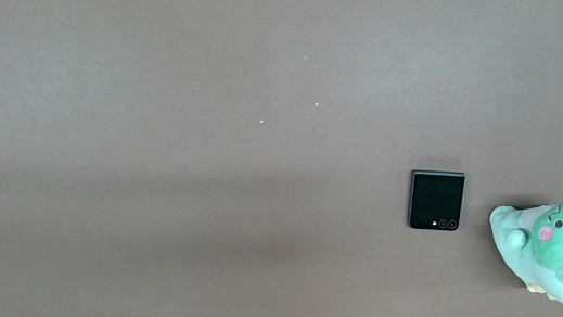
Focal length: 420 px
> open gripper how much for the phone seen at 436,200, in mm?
It measures about 75 mm.
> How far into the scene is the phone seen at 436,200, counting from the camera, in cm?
The camera is 59 cm from the phone seen at 436,200.
